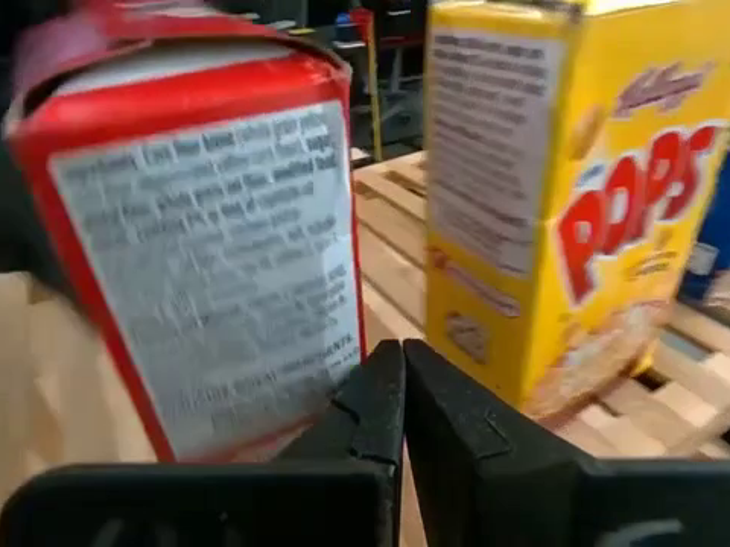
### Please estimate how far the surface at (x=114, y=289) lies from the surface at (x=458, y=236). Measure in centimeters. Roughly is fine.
About 9 centimetres

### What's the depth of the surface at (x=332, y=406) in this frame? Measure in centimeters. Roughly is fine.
About 7 centimetres

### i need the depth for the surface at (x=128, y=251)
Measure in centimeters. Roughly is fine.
About 7 centimetres

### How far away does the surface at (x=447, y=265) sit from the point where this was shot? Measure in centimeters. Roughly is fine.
About 14 centimetres

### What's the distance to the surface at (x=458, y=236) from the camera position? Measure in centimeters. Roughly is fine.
About 13 centimetres

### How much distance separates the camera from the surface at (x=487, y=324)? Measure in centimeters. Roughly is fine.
About 13 centimetres

